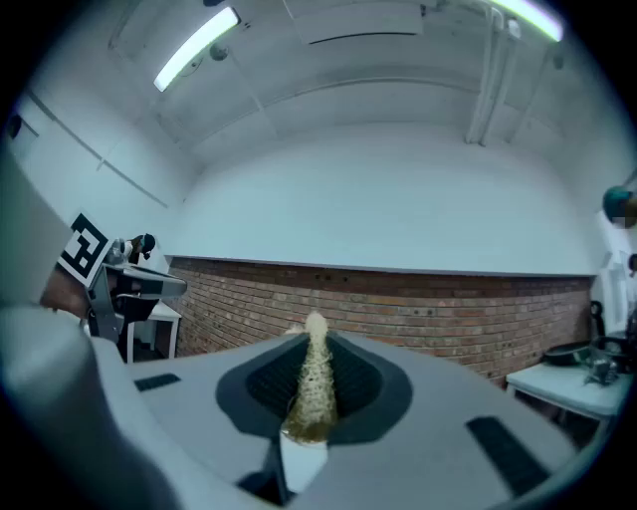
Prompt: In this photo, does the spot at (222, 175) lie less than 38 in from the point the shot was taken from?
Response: No

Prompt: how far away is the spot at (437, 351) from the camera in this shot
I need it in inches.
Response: Approx. 26.0 in

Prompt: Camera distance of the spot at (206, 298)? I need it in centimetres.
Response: Approx. 120.8 cm

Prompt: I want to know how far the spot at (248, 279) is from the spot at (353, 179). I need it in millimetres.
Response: Approx. 1139 mm

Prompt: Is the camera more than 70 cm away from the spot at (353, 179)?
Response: Yes

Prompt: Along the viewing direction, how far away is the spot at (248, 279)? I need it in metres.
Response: Approx. 1.151 m

